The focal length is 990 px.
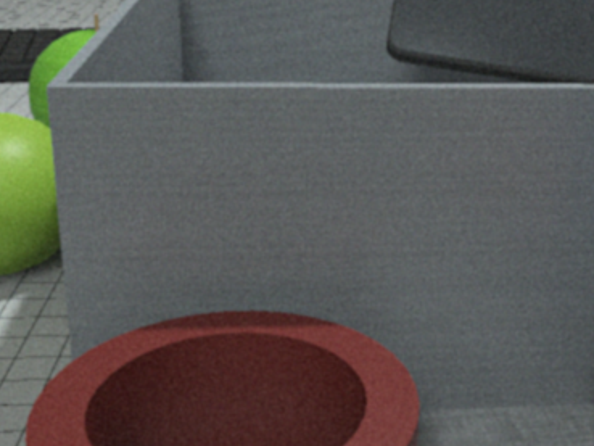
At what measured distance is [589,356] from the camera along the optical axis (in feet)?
1.15

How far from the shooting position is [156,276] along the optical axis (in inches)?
13.24

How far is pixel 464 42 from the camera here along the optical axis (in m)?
0.47

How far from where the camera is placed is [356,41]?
0.60m

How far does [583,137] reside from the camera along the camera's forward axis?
0.32 meters

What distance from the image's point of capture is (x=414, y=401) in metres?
0.28
